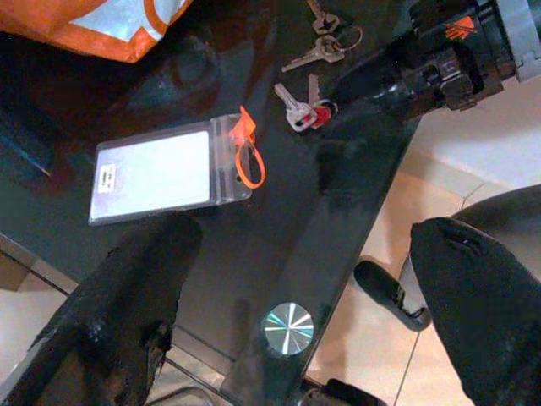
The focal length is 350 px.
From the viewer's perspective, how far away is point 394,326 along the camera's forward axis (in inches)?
29.67

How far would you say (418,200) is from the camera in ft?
2.757

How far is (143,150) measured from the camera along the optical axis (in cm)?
24.2

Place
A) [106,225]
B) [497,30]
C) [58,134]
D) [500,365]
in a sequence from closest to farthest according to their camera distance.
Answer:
[500,365], [497,30], [106,225], [58,134]

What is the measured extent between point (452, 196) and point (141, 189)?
2.631ft

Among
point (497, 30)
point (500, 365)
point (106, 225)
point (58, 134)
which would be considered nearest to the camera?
point (500, 365)

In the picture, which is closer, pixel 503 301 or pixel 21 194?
pixel 503 301

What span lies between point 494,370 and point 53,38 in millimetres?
303

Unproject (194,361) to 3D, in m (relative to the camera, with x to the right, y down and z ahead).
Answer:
(-0.050, 0.098, 0.213)

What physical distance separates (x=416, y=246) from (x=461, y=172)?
0.793 meters

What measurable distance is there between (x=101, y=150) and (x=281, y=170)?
13.2 centimetres

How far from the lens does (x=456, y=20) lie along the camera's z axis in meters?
0.162

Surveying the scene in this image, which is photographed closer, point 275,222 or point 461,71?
point 461,71

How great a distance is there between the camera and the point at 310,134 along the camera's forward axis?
0.260 m

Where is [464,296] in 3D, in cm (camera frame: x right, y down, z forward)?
(4.1, 2.0, 7.4)

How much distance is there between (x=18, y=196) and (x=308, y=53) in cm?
24.8

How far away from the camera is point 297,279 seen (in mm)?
229

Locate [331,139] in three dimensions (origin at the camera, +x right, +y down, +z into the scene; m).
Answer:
(0.043, -0.050, 0.259)

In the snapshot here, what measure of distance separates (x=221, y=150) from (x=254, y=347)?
0.129 m

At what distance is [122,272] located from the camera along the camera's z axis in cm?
6.8

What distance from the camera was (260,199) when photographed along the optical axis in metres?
0.244

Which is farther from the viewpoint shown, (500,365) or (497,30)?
(497,30)

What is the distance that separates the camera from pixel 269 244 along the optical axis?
0.773 ft
